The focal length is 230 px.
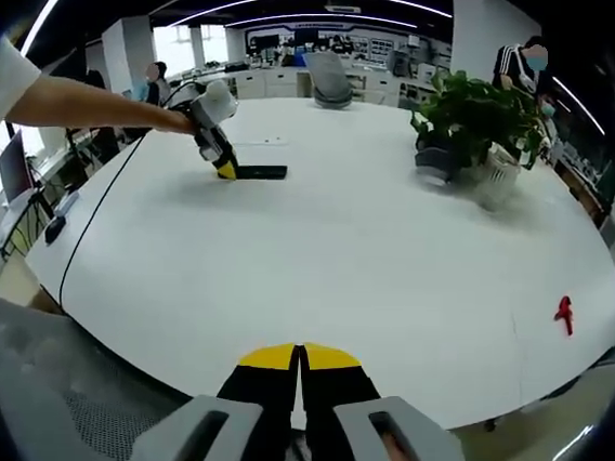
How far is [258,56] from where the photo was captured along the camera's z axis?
11.052ft

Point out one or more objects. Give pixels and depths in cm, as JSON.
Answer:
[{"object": "broad white table", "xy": [388, 251], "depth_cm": 31.9}]

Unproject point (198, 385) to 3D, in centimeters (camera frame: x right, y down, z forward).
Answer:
(-11.6, 16.7, 18.4)

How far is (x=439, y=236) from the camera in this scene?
34.0 centimetres

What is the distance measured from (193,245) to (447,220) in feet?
1.458

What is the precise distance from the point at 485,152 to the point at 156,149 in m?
0.947

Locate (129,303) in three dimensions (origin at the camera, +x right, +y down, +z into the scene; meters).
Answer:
(-0.260, 0.104, 0.247)

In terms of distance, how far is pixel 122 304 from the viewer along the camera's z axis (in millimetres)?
244

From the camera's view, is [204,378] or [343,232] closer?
[204,378]

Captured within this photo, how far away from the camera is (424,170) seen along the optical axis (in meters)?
0.442

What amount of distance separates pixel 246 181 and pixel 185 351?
338 millimetres

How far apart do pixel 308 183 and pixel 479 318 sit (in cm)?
37.7

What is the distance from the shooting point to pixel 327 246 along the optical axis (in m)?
0.326

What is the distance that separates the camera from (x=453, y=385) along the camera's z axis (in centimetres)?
17.7

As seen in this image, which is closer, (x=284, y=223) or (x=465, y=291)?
(x=465, y=291)

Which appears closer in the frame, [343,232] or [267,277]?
[267,277]

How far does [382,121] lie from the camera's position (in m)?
0.733

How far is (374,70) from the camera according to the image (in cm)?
187.5
